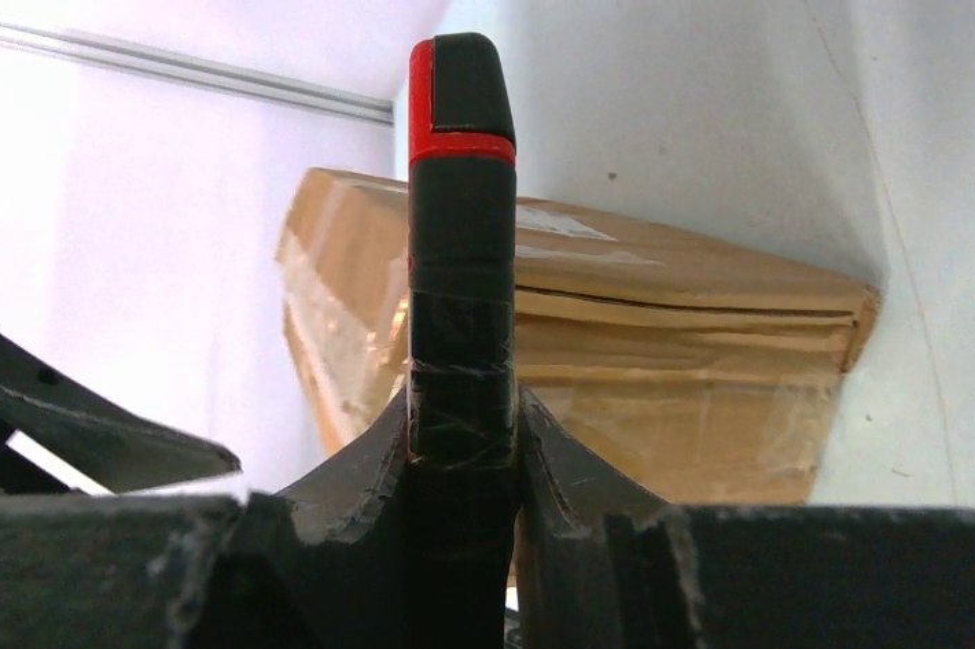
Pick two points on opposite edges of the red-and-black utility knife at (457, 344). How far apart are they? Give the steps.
True size ~ 1.6 cm
Edge pixels: (410, 345), (513, 344)
Apparent size = sqrt((513 - 410)**2 + (345 - 344)**2) = 103 px
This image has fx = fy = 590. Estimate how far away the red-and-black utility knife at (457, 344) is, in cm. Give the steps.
Depth = focal length * true size / apparent size = 590 * 1.6 / 103 = 9.2 cm
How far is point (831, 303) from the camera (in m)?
0.244
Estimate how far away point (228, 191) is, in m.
0.865
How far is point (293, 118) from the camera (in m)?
0.937
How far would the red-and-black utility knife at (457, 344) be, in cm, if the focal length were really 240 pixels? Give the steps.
Depth = focal length * true size / apparent size = 240 * 1.6 / 103 = 3.7 cm
